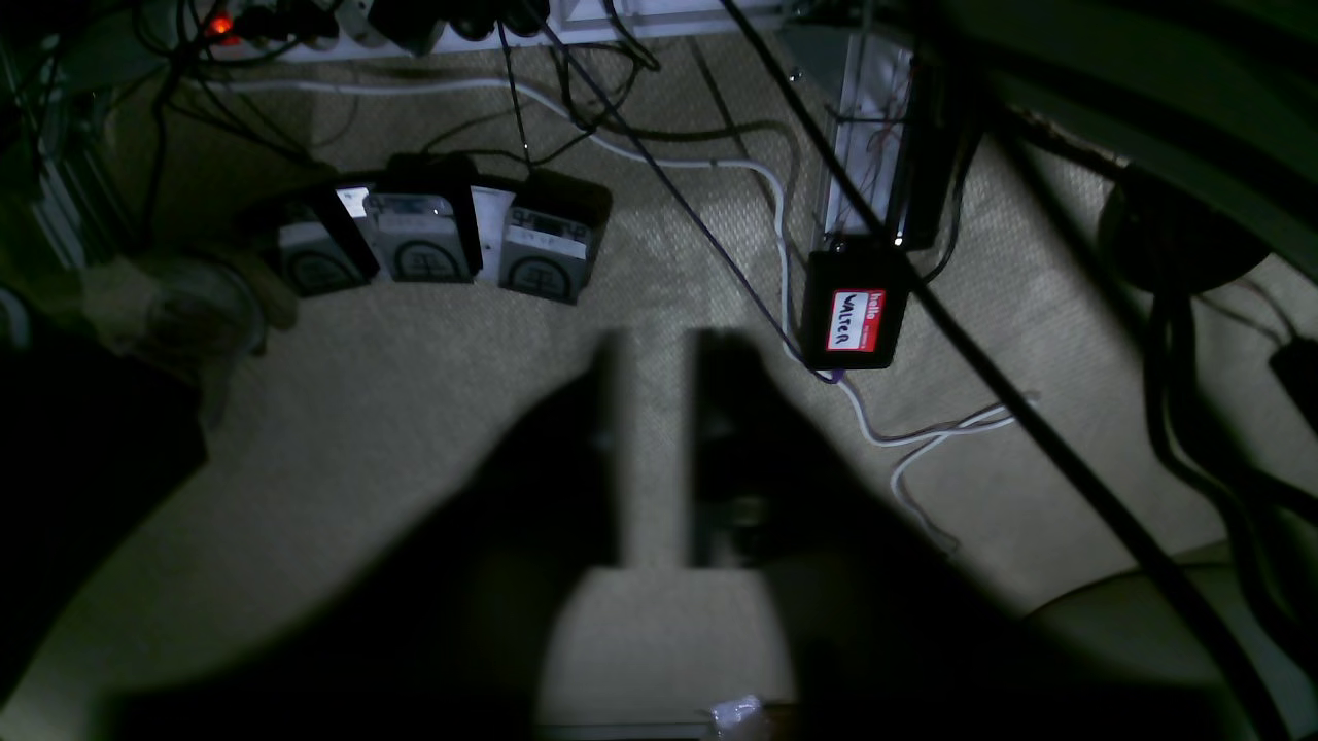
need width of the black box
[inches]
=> 4.0
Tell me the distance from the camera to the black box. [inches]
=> 22.7
